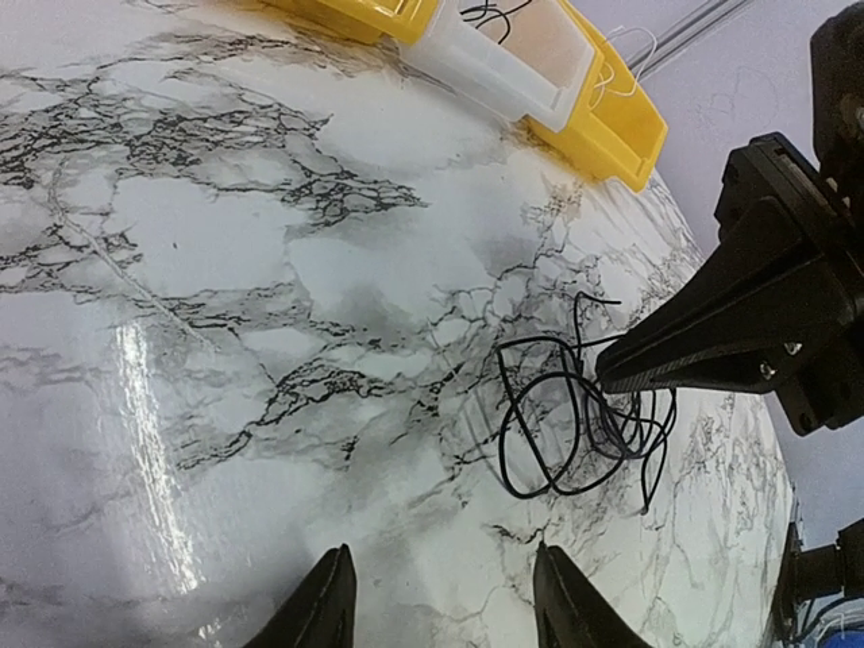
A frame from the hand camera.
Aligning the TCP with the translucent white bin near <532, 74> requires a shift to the right.
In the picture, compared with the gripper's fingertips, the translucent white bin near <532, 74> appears higher.
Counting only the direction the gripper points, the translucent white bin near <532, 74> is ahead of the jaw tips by 22.9 cm.
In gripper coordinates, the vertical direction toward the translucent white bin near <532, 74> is up.
